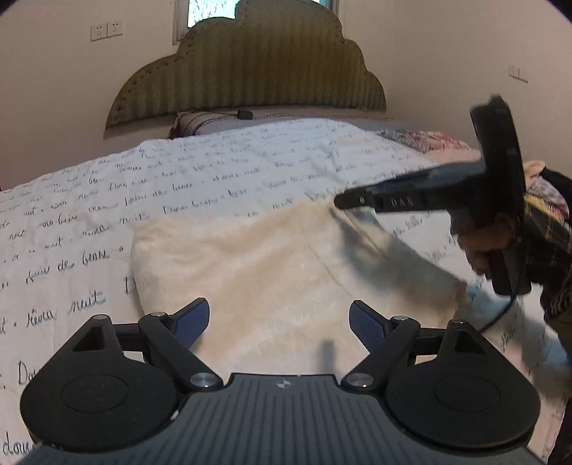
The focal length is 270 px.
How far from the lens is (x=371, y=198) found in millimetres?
203

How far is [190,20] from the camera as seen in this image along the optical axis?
0.959m

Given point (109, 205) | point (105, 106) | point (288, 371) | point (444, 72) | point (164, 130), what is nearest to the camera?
point (288, 371)

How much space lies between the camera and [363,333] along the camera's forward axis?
0.118 m

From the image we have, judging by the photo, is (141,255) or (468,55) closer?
(141,255)

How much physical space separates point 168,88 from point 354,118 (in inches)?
39.37

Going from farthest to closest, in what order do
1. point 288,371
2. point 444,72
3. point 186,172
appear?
point 444,72
point 186,172
point 288,371

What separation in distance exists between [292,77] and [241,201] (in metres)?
1.403

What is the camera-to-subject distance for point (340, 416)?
0.159 ft

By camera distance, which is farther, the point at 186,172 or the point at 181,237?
the point at 186,172

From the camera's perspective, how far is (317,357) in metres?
0.175

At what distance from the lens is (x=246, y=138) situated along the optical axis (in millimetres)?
637

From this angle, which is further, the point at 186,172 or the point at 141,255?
the point at 186,172

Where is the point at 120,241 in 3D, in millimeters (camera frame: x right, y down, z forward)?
(-187, 1, 269)

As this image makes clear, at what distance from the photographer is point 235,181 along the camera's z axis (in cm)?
41.1

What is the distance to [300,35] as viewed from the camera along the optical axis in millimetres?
1266

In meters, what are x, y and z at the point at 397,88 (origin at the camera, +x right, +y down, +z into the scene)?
(0.941, -1.249, 1.790)

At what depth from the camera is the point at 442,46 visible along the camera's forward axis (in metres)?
1.333

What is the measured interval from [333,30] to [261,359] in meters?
1.918

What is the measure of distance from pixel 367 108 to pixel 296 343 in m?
2.119

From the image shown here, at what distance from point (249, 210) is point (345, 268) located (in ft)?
0.511

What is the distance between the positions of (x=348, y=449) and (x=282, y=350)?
144mm

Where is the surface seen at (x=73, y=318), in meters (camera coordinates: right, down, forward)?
(-0.187, 0.069, 0.177)
